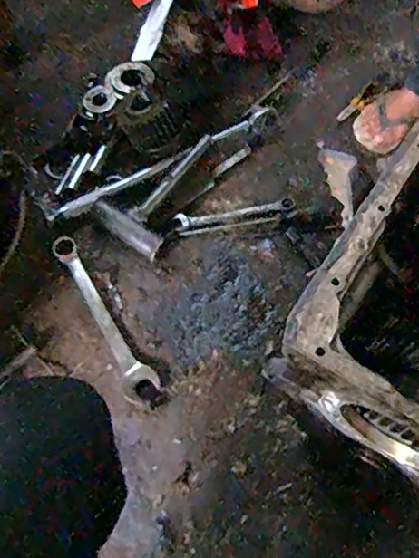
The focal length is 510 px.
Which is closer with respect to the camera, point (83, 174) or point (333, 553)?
point (333, 553)

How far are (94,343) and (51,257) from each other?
0.169 m

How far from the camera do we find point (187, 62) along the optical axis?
105.2 cm

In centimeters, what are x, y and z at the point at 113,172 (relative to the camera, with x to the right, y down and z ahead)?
(-17.4, -19.6, 94.2)

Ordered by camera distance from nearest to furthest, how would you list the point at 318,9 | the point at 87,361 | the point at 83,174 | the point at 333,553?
1. the point at 333,553
2. the point at 87,361
3. the point at 83,174
4. the point at 318,9

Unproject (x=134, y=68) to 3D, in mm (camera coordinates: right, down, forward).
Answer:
(-153, -431, 1027)

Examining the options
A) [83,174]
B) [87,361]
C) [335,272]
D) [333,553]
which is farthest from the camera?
[83,174]

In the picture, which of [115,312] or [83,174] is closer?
[115,312]

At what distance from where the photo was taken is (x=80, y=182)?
37.26 inches

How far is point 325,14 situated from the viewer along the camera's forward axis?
111.3 centimetres

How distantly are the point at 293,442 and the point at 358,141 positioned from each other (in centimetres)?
56.3

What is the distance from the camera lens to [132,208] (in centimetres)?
88.4

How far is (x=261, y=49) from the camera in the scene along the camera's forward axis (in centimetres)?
109.1

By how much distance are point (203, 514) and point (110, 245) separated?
441 mm

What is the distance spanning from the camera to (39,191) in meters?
0.955

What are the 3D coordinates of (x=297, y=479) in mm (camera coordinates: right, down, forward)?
(122, 275, 734)

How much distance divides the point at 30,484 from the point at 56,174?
64.2 cm

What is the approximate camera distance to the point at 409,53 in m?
1.087

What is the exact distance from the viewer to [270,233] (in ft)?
2.950

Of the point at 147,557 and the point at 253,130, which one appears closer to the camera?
the point at 147,557

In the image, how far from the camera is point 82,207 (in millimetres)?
909

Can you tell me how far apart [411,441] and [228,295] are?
389 millimetres

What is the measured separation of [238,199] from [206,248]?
0.131 meters
